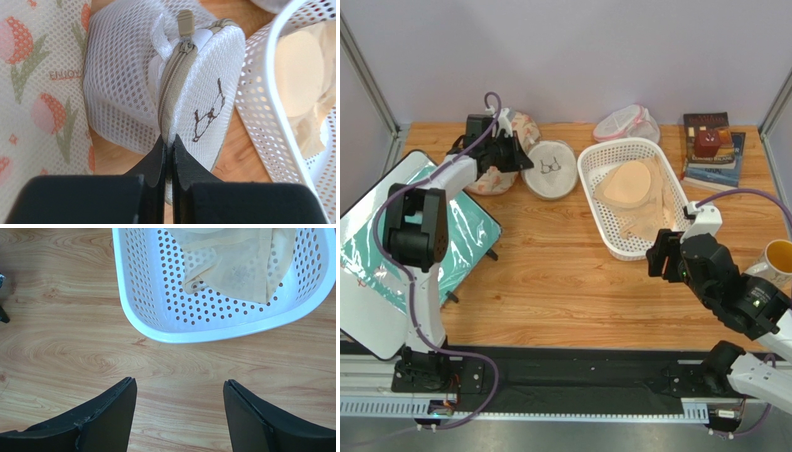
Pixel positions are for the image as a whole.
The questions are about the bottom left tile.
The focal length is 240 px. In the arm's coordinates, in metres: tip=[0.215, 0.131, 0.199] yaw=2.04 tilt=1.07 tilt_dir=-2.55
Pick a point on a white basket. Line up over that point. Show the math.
White basket: pixel (223, 333)
Spot straight below the gripper: (209, 392)
Offset right in the image ≈ 0.026 m
Offset up in the image ≈ 0.058 m
Image right, in the arm's axes = (cos(yaw), sin(yaw)) = (cos(2.04), sin(2.04)) = (-0.452, 0.892)
Image up, in the arm's axes = (-sin(yaw), cos(yaw)) = (-0.892, -0.452)
Move = offset right × image right + offset up × image up = 0.026 × (-0.452, 0.892) + 0.058 × (-0.892, -0.452) = (-0.063, -0.003) m
Goal = tip + move = (0.215, 0.131) + (-0.063, -0.003) = (0.152, 0.128) m
Length of the move = √((-0.063)² + (-0.003)²) = 0.063 m
Lined up before the move (within 0.02 m)? 0.063 ≥ 0.02, so no
